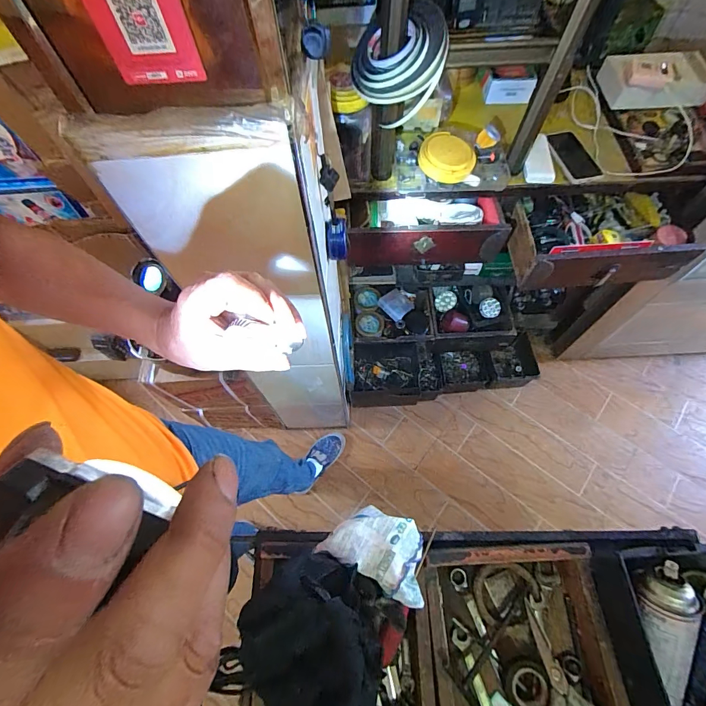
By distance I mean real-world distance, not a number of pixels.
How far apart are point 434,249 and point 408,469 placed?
84.0 cm

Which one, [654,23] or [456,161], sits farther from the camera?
[654,23]

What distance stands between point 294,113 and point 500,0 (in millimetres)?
596

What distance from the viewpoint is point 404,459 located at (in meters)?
1.384

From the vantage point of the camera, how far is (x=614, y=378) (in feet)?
4.912

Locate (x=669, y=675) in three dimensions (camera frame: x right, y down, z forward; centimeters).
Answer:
(36.1, 36.9, 41.8)

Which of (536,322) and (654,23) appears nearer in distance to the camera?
(654,23)

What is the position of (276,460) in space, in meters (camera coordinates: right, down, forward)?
(-0.200, 0.281, 0.957)

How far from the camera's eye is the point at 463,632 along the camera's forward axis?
52.3cm

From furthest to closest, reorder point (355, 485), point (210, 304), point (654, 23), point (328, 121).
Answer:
point (355, 485) → point (654, 23) → point (328, 121) → point (210, 304)

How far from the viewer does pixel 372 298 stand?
136.6 cm

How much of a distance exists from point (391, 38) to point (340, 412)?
1.035 metres

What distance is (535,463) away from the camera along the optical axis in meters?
1.375

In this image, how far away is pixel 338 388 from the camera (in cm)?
106.4

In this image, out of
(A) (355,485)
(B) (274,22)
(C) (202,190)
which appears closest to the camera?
(B) (274,22)

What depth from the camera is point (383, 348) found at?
4.365 ft

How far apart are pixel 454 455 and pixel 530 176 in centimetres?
98.8

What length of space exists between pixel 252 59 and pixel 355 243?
0.551 meters

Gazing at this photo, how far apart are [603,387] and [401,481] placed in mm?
914

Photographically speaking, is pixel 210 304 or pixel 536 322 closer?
pixel 210 304

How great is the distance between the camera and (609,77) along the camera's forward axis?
87.3cm

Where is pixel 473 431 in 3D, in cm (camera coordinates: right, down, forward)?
(47.7, 30.8, 144.2)

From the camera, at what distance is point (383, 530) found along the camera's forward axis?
1.658 feet
